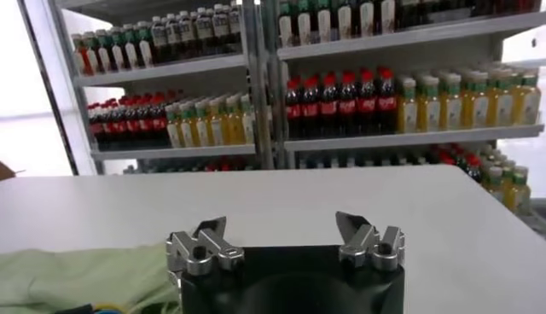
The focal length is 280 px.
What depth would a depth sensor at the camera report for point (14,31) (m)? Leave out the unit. 2.102
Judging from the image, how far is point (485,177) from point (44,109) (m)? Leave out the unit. 2.930
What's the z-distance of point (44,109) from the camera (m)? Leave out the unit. 2.253
